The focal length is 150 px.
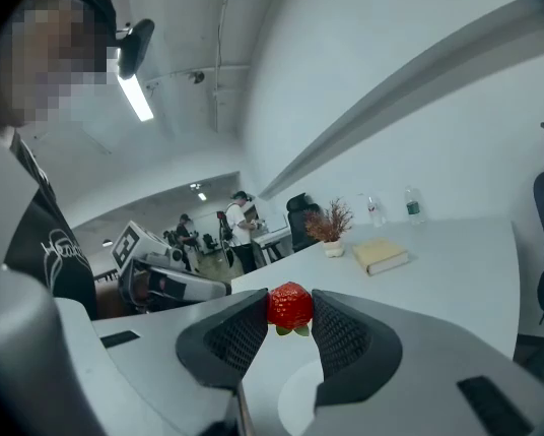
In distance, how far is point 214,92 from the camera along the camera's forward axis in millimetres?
1870

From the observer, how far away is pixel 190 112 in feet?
7.55

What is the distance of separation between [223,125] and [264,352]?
3456 mm

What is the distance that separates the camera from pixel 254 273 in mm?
843

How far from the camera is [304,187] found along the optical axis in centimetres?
166.3

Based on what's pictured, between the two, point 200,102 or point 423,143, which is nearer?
point 423,143

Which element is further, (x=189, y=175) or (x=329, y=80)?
(x=189, y=175)

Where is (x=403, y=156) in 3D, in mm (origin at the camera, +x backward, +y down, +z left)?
(-609, -335, -686)

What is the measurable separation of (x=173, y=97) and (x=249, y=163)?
1727 mm

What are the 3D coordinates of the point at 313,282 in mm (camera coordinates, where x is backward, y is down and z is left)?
(-535, 241, -150)

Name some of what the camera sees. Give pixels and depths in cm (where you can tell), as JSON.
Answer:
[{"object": "red strawberry", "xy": [289, 306], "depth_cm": 10.0}, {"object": "plate", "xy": [296, 403]}]

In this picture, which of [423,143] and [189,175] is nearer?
[423,143]

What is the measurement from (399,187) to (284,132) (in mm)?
1134

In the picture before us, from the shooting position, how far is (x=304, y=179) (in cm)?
161.1

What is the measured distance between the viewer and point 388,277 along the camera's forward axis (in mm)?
364

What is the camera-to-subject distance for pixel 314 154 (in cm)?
132.3

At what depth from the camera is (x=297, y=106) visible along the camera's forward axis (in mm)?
1072

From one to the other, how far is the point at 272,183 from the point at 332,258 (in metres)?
1.69
